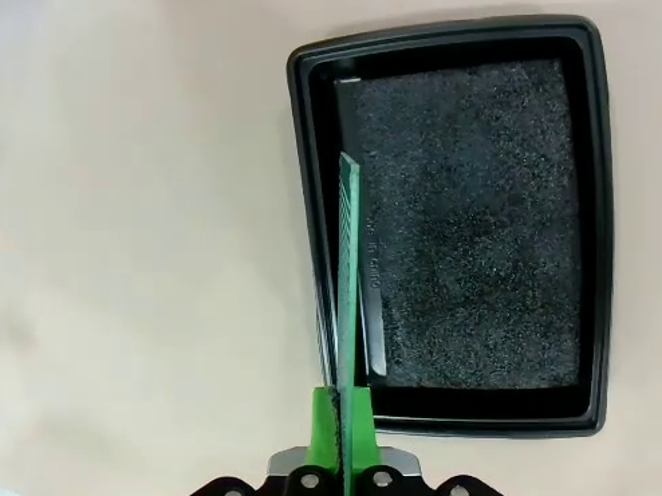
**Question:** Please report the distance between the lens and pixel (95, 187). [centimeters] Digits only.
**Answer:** 30.4

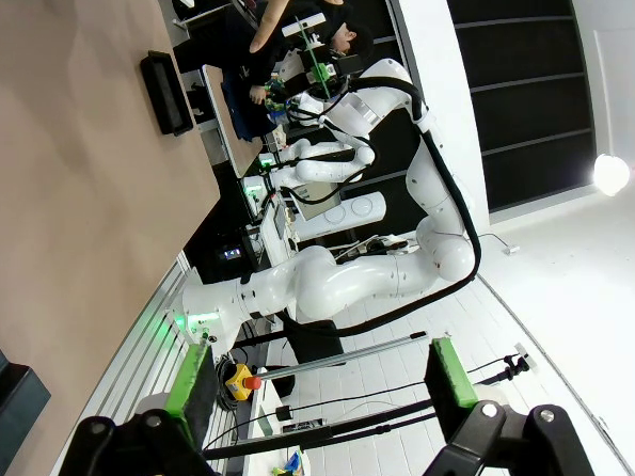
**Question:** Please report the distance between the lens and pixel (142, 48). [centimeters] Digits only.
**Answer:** 68.6

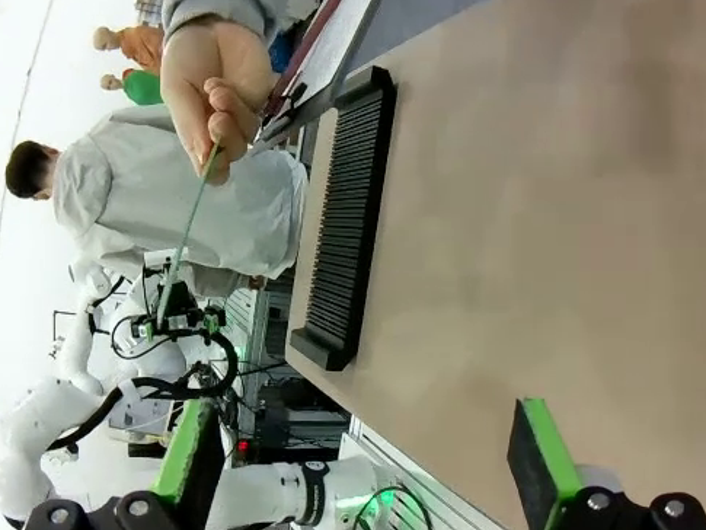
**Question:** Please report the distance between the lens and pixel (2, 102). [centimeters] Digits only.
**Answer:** 432.1

